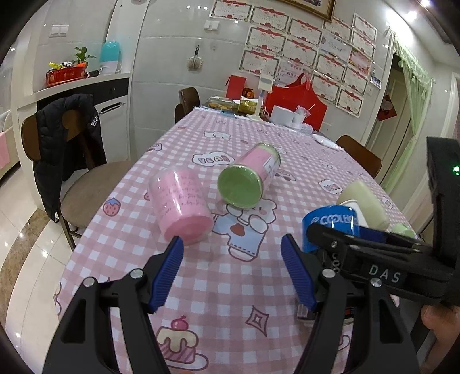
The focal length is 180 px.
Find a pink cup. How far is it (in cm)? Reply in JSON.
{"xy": [180, 203], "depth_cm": 16.4}
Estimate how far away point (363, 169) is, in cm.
65.4
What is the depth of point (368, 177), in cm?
58.1
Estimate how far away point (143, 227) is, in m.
0.189
